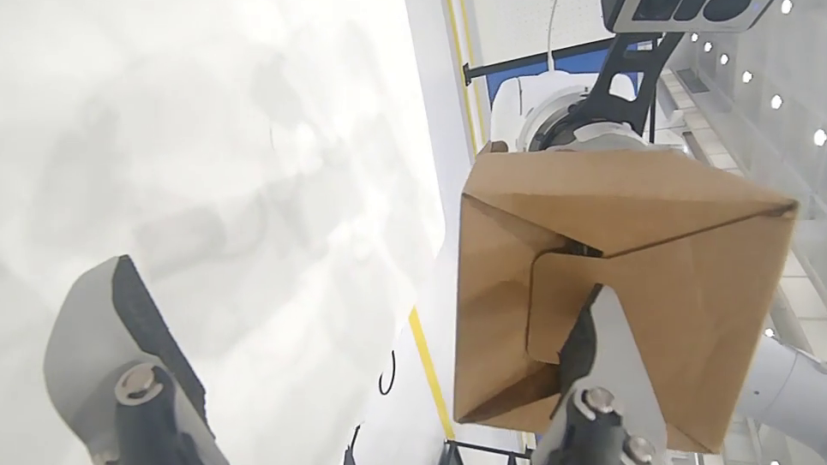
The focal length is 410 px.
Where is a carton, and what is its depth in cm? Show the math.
Pixel: (666, 255)
Endpoints: (459, 269), (769, 308)
Span in pixels = √((769 - 459)² + (308 - 269)²) = 312 px
Actual span ≈ 8.7 cm
Distance from the camera = focal length × actual span / span in pixels = 410 × 8.7 / 312 = 11.4 cm
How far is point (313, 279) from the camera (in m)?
0.357
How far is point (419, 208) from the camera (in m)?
0.588
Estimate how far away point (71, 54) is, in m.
0.181
